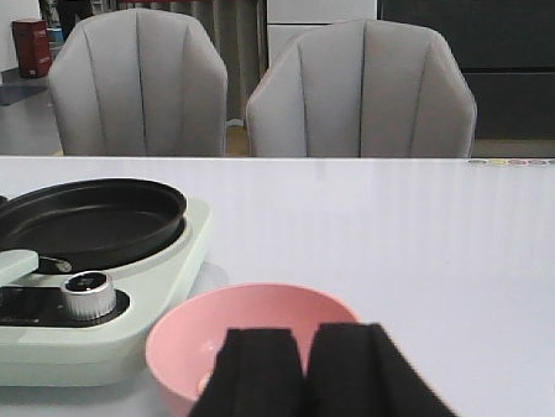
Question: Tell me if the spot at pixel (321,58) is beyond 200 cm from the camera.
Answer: Nope

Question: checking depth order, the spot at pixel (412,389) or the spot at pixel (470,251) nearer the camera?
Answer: The spot at pixel (412,389)

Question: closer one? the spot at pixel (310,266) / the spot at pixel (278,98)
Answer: The spot at pixel (310,266)

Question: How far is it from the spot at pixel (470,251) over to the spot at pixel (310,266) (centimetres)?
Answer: Approx. 16 cm

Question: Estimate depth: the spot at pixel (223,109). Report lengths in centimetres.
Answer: Approx. 173 cm

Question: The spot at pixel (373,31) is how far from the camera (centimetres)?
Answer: Approx. 133 cm

